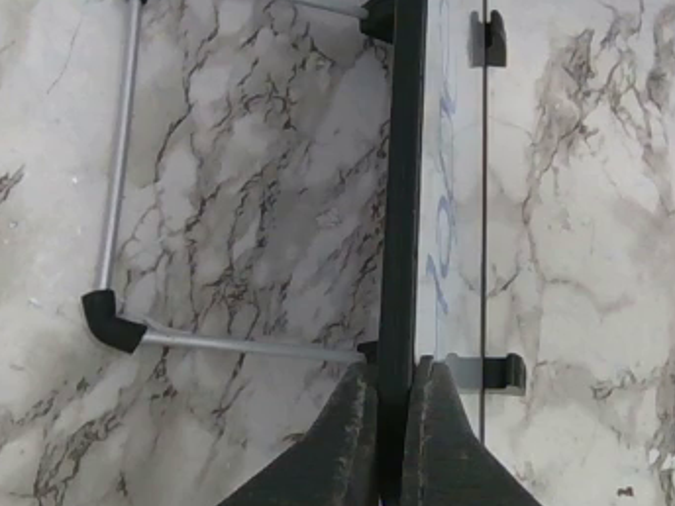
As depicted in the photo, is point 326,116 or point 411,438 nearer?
point 411,438

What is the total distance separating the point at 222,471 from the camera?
30.6 cm

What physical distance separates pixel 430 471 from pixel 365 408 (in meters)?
0.03

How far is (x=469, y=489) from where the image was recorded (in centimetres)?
8.7

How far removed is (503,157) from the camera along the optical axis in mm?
405

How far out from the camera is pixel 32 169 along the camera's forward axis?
31.3 centimetres

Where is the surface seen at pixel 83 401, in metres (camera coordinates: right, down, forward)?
(-0.084, 0.050, 0.295)

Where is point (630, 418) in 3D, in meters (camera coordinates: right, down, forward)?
(0.139, 0.079, 0.389)

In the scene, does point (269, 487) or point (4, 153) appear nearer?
point (269, 487)

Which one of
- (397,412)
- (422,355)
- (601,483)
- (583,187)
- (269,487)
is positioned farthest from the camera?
(583,187)

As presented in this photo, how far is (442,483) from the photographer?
89 millimetres

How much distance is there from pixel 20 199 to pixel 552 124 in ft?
0.83

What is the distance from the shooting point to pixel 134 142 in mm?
332

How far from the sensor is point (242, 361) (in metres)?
0.32

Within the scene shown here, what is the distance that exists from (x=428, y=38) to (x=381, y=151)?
0.731 feet

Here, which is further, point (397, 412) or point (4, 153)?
point (4, 153)

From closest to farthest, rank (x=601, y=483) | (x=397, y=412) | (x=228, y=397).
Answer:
(x=397, y=412)
(x=228, y=397)
(x=601, y=483)

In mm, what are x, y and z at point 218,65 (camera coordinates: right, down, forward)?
(-47, -76, 356)

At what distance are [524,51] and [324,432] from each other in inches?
14.29

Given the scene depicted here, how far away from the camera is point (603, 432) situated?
1.243 feet

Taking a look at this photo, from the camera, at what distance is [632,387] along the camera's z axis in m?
0.39

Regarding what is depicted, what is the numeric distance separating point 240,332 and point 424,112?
191 millimetres

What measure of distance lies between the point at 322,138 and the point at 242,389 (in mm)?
113
